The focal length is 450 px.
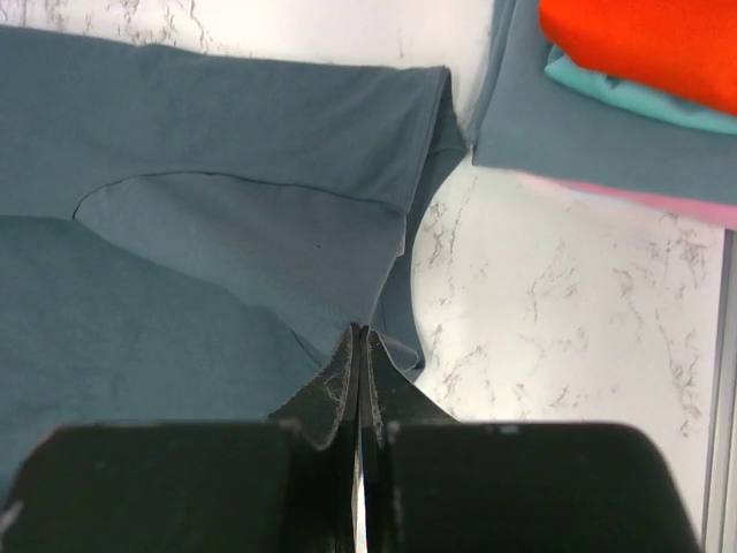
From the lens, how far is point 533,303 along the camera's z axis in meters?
0.318

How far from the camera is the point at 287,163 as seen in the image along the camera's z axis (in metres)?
0.308

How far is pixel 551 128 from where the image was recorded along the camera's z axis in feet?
0.872

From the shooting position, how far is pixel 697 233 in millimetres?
323

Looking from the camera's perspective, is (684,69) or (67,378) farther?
(67,378)

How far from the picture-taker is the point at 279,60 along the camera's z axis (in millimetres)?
316

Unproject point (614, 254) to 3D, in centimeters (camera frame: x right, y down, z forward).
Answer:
(17.8, -1.7, 32.1)

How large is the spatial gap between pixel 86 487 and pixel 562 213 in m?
0.336

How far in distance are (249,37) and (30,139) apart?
0.535 ft

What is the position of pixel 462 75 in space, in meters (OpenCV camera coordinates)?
(0.069, -0.145, 0.322)

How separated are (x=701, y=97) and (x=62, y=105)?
381mm

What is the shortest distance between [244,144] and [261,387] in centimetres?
16.7

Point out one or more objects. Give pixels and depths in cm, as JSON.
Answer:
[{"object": "orange-red shirt", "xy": [645, 46], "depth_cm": 21.5}]

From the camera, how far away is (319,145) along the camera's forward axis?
1.014 ft

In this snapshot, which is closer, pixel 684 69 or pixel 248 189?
pixel 684 69

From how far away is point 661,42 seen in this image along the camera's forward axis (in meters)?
0.213

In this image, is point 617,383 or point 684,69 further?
point 617,383

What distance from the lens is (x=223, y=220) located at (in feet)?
0.930
